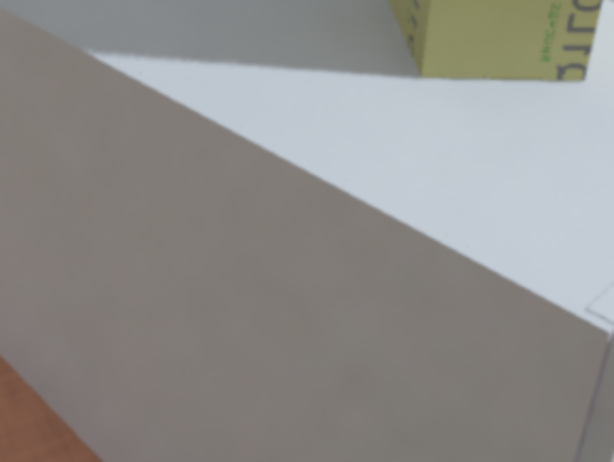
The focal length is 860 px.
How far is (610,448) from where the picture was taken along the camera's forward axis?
218 mm

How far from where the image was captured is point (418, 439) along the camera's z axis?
10.35 inches

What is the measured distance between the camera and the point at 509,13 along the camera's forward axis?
0.980 feet

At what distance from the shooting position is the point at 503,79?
0.31m

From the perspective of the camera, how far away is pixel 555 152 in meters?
0.27
